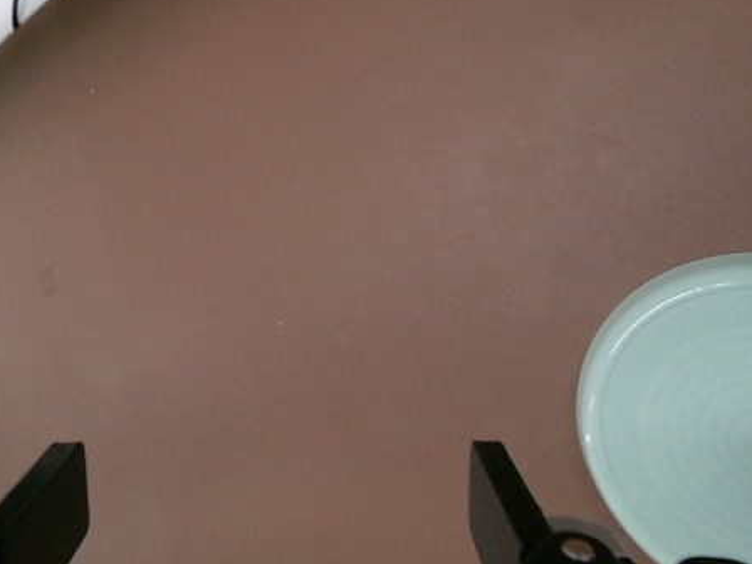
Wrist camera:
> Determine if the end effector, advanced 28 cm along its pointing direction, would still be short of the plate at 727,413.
no
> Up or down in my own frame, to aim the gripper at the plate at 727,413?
It's down in the gripper's frame.
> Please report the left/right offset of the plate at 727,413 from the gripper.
21.2 cm to the right, approximately.
